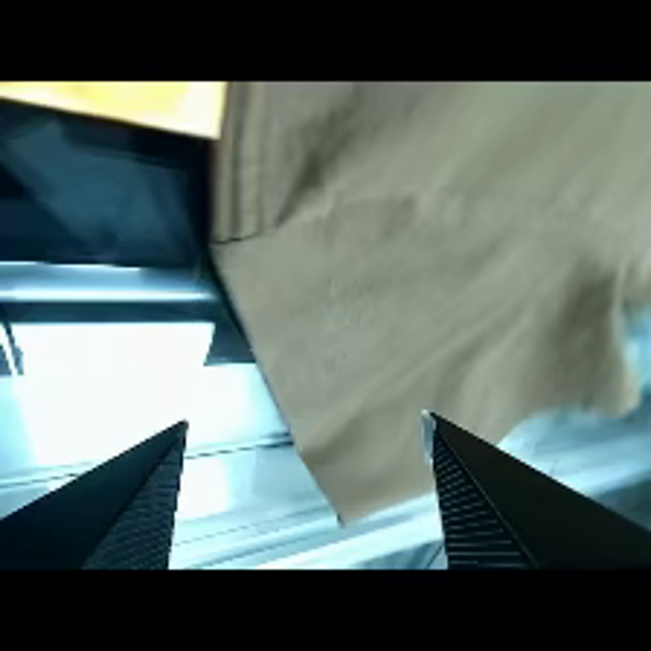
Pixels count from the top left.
Less than 100 centimeters from the camera: is that where the point at x=623, y=451 is?
Yes.
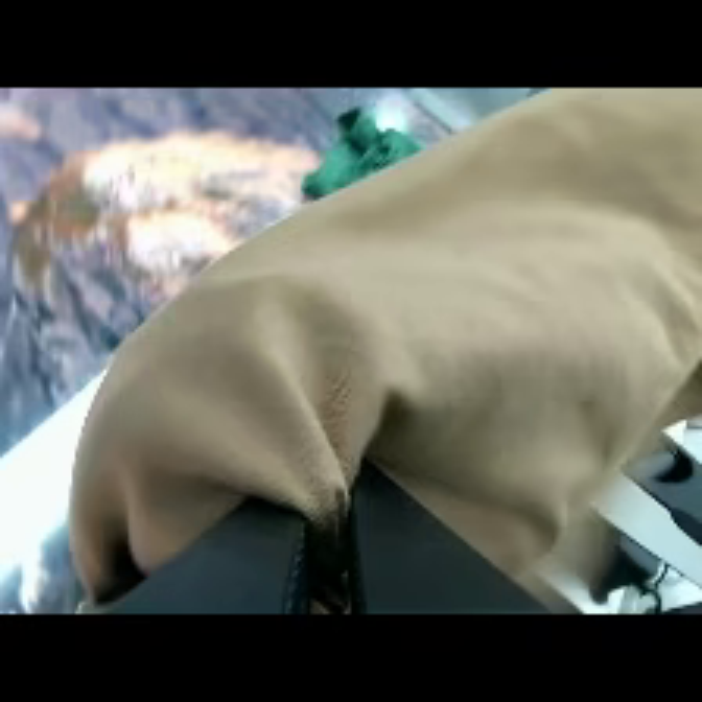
Less than 100 centimeters from the camera: is that where the point at x=208, y=227 is?
Yes.
